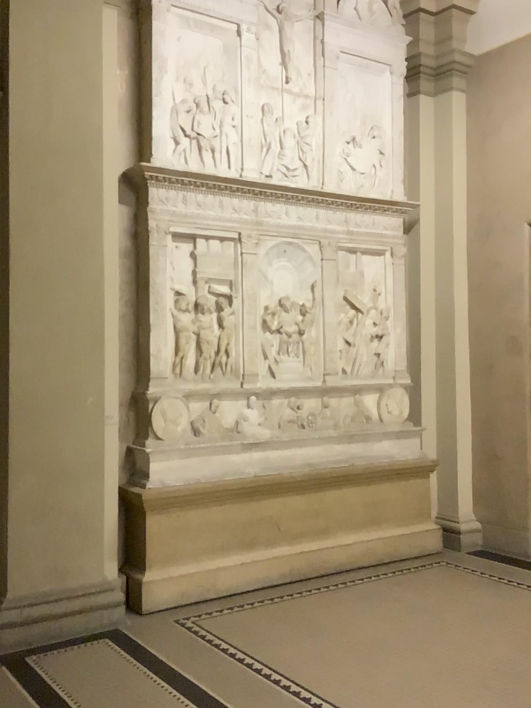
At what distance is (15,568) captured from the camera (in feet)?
14.1

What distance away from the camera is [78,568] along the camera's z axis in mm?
4505

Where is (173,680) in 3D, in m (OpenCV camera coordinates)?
(-0.46, 1.61, 3.73)

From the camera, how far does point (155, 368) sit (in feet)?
16.2

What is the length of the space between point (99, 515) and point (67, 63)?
277 cm

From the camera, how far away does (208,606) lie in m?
4.81

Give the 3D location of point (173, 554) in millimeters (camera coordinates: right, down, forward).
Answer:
(-604, 1308, 4927)

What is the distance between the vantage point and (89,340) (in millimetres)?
4576

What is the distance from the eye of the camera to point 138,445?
194 inches

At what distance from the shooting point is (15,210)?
432 cm

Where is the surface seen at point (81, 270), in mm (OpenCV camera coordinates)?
(-1122, -513, 4538)

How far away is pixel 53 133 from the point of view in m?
4.43

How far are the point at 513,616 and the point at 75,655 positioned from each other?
2.59 m

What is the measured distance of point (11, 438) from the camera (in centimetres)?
430
